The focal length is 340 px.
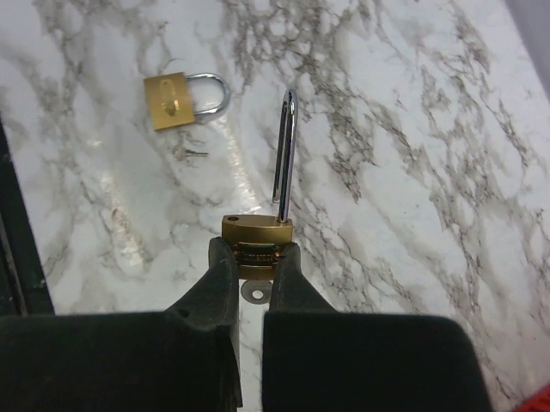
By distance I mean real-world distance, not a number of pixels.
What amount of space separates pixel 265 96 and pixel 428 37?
254 millimetres

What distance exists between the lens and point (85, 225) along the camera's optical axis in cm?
39.0

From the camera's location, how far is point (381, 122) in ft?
1.472

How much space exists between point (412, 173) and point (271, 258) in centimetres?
36.6

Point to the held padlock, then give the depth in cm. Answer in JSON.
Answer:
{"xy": [256, 230], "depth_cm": 13.8}

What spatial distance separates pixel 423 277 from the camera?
0.426 meters

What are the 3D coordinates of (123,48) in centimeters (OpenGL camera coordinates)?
(-19.5, 20.2, -42.3)

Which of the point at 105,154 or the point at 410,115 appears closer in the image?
the point at 105,154

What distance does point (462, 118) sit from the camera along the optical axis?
463 millimetres

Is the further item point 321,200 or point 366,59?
point 366,59

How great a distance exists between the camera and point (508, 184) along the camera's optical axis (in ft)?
1.502

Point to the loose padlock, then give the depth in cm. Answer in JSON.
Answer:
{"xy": [176, 99], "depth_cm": 40.5}

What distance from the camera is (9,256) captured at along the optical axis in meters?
0.379

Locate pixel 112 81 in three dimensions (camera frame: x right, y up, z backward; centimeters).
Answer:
(-20.6, 15.8, -41.6)

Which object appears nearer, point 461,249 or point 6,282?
point 6,282

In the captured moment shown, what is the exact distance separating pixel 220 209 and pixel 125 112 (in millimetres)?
169

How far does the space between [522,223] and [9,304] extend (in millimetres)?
641

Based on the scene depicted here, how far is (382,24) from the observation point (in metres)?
0.470

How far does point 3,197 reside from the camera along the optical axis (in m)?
0.386
